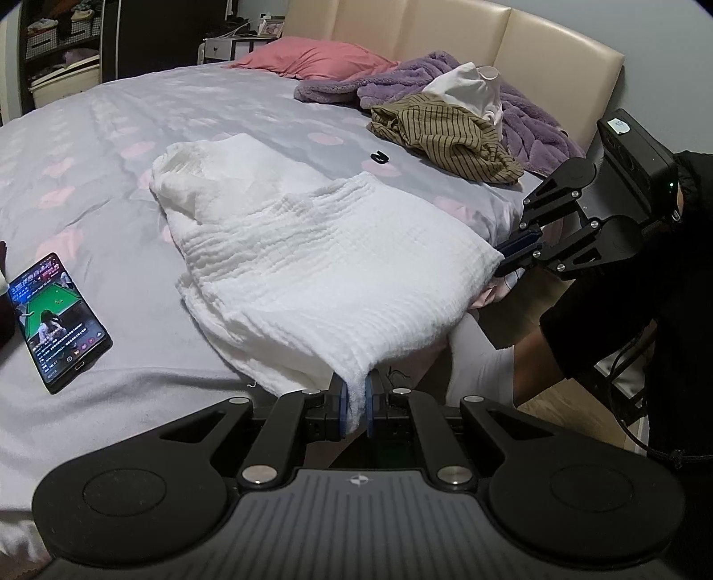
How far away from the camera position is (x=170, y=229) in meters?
0.31

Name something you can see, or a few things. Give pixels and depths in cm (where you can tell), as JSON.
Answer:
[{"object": "white garment", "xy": [338, 267]}, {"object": "phone", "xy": [58, 321]}, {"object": "bed", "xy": [133, 111], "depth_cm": 60.7}]

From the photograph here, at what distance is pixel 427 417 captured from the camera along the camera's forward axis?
0.08 metres

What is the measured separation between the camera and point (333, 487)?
52mm

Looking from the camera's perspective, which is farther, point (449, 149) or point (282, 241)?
point (449, 149)

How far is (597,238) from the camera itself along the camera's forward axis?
0.670 ft

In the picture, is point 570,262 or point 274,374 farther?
point 570,262

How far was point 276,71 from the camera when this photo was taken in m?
1.18

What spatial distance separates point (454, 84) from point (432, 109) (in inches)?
4.97

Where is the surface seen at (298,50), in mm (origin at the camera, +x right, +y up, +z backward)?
(-262, 1065, -1128)

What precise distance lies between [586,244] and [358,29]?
1.67 meters

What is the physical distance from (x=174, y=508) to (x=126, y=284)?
0.29m

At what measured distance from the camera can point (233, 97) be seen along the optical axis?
75.1cm

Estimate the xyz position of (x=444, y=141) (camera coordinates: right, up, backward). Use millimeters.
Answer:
(150, 274, -526)

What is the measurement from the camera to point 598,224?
0.20 m

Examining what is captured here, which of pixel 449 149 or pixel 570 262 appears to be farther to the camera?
pixel 449 149

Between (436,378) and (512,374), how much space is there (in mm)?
135

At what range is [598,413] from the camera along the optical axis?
31.14 inches
